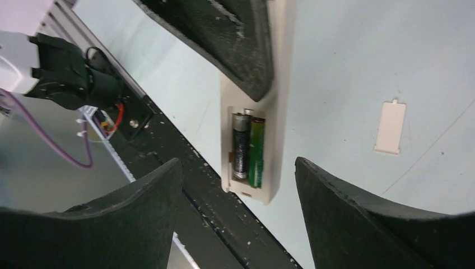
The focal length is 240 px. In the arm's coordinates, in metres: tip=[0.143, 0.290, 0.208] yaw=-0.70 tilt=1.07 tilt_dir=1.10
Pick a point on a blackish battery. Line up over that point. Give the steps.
Blackish battery: pixel (241, 120)
Where the gripper would land: (238, 163)
Error right in the image ≈ 0.008 m
Error up in the image ≈ 0.023 m
Image right, in the arm's axes = (cos(yaw), sin(yaw)) = (cos(-0.70), sin(-0.70)) = (0.765, -0.644)
Image up, in the arm's axes = (-sin(yaw), cos(yaw)) = (0.644, 0.765)
Move = error right * image right + error up * image up = 0.008 * (0.765, -0.644) + 0.023 * (0.644, 0.765) = (0.021, 0.012) m
Goal = tip + move = (0.143, 0.290) + (0.021, 0.012) = (0.164, 0.302) m
Distance to move = sqrt(0.021^2 + 0.012^2) = 0.024 m
Lined up before the move (within 0.02 m)? 0.024 >= 0.02, so no
